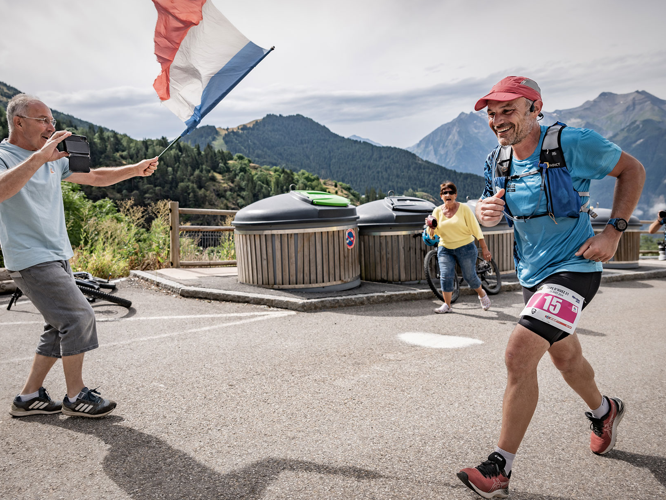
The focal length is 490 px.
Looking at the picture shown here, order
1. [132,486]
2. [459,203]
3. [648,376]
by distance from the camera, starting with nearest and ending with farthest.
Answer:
[132,486], [648,376], [459,203]

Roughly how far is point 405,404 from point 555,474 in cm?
116

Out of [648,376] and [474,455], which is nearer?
[474,455]

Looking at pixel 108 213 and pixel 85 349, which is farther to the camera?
pixel 108 213

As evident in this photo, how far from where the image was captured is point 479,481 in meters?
2.30

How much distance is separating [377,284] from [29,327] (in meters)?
5.51

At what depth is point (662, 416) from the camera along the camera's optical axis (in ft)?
11.1

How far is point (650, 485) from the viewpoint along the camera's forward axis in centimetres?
247

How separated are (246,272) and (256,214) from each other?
111 centimetres

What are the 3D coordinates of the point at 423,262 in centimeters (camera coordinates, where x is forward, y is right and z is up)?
(910, 167, -23)

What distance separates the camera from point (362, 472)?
259 cm

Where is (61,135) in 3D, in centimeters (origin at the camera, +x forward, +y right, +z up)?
(279, -157, 66)

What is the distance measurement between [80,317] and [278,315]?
3.77 metres

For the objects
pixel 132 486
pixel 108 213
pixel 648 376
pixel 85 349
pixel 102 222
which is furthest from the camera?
pixel 108 213

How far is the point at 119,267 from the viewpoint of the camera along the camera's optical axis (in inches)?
389

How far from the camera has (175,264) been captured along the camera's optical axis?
10833 mm

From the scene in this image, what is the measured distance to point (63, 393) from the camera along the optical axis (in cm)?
375

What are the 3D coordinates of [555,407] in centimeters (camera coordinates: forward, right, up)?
(351, 158, -112)

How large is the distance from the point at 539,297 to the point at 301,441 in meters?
1.61

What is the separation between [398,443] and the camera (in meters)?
2.94

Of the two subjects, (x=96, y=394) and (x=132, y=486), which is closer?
(x=132, y=486)

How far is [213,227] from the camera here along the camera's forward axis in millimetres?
11669

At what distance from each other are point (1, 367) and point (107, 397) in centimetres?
152
